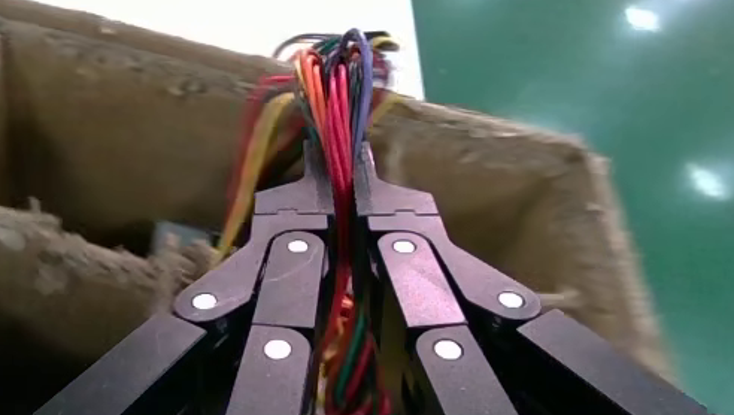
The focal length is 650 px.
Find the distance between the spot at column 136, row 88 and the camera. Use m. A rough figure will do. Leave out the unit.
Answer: 0.27
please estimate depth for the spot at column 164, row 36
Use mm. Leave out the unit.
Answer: 259
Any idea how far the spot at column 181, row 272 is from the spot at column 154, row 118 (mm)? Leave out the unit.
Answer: 91
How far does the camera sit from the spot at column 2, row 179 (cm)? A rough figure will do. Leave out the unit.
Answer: 29
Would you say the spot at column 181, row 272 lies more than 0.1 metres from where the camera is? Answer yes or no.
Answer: yes
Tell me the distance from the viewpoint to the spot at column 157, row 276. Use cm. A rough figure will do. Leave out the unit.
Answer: 23
